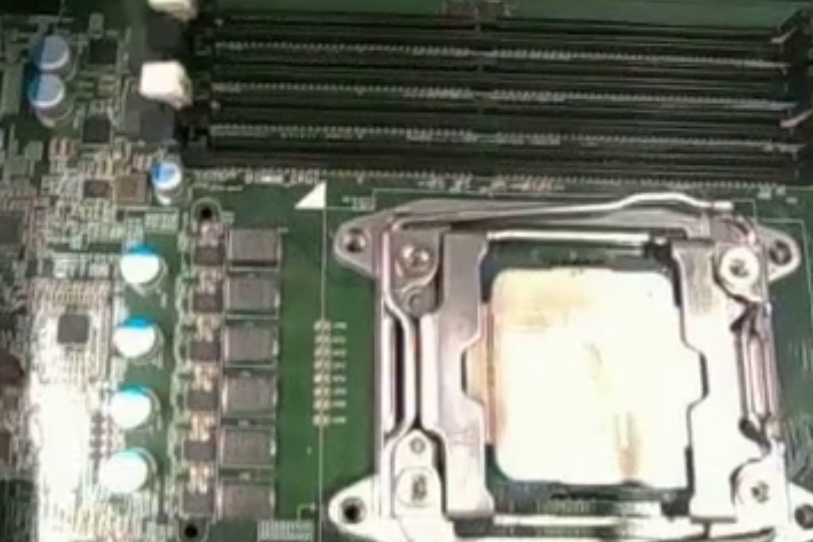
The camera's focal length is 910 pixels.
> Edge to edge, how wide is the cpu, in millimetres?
49 millimeters
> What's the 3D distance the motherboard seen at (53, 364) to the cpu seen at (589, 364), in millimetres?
112 millimeters
